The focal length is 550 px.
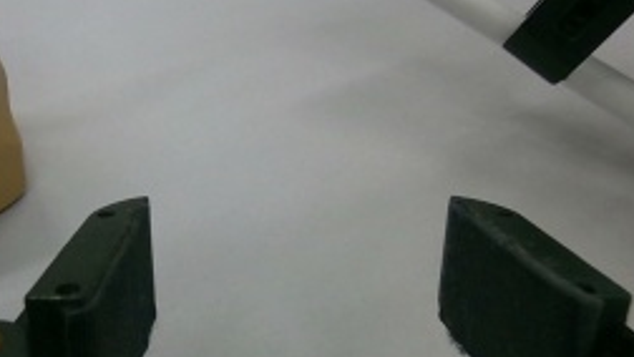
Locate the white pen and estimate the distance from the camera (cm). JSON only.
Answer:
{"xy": [476, 16], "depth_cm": 20.1}

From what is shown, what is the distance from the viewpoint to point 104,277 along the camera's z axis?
7.0cm

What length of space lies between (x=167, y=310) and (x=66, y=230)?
4.7cm

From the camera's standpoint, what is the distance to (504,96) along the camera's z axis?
0.258 metres

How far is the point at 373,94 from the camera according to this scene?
24.7 centimetres

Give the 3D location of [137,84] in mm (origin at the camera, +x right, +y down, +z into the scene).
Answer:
(-79, -41, 232)

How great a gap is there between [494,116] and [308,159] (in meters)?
0.089

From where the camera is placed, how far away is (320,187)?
20.1cm

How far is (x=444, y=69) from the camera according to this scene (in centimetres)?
27.0

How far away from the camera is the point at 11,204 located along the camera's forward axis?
175mm

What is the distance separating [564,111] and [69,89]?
21.7 centimetres

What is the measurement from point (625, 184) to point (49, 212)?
0.213 m

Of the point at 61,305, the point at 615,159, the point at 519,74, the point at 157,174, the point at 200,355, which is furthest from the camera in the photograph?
the point at 519,74

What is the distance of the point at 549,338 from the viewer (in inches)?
2.96

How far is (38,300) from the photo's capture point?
2.52 inches

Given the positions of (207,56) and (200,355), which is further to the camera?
(207,56)

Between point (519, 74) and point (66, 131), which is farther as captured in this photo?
point (519, 74)

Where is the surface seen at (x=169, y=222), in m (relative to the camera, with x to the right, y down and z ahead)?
(-0.050, 0.015, 0.180)
